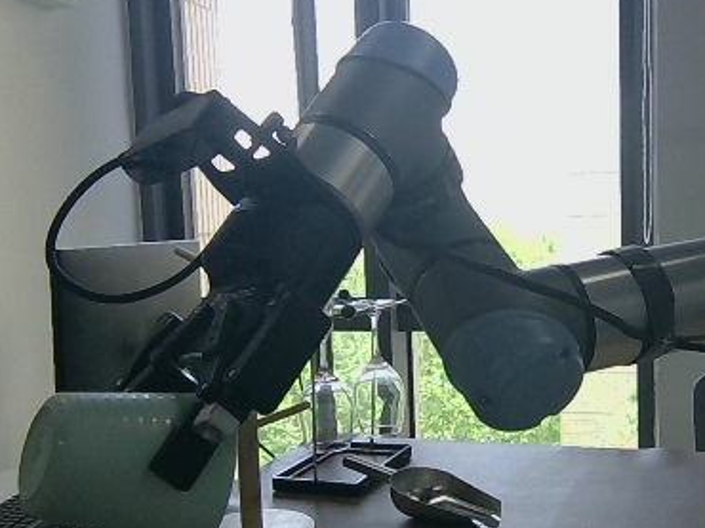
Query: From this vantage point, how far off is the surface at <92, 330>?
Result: 110.0 centimetres
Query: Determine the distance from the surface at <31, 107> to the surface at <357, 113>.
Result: 265.4 centimetres
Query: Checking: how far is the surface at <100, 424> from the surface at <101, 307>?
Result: 71.2 centimetres
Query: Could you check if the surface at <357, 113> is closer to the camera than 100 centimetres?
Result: Yes
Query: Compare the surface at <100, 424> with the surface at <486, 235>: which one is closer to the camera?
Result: The surface at <100, 424>
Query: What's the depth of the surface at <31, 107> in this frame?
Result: 296.9 centimetres
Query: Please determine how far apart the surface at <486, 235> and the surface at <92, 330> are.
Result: 66.7 centimetres
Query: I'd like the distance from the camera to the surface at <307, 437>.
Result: 135.7 centimetres
